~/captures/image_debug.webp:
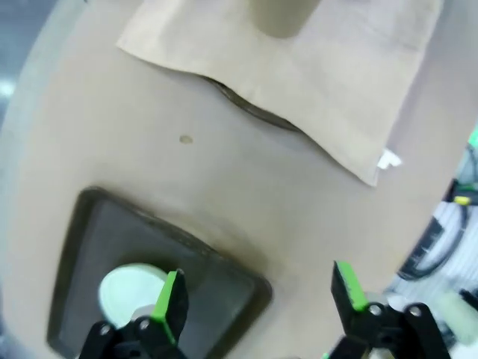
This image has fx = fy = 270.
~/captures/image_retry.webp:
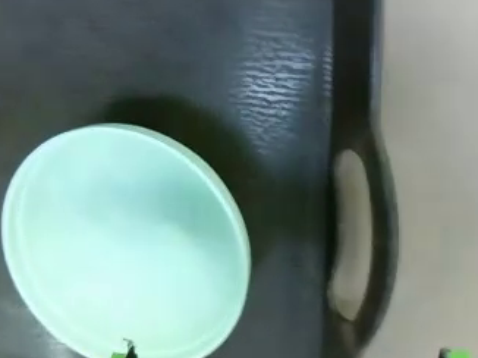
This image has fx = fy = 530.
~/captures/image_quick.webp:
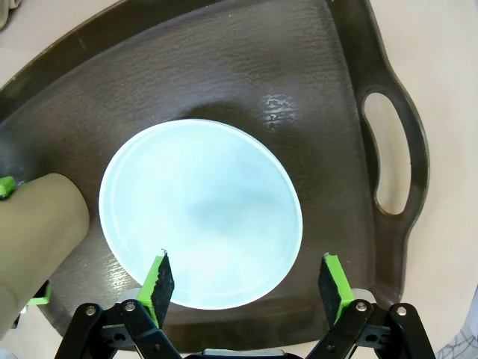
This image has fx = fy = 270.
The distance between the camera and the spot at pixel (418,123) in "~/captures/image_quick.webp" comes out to 13 cm.
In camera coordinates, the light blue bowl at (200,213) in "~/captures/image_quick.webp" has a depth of 18 cm.
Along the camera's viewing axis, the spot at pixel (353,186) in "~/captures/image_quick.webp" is 18 cm out.
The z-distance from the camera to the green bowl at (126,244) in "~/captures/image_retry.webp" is 24 cm.
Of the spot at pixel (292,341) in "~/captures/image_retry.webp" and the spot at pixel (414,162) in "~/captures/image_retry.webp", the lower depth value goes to the spot at pixel (414,162) in "~/captures/image_retry.webp".
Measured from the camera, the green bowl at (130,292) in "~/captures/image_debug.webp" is 30 cm away.
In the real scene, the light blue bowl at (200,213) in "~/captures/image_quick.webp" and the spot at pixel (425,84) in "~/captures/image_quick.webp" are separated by 19 cm, point to point.
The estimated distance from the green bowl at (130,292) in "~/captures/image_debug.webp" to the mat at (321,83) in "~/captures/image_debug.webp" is 34 cm.
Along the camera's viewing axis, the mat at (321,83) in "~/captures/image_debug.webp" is 29 cm out.
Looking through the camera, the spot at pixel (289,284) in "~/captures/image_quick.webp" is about 21 cm away.
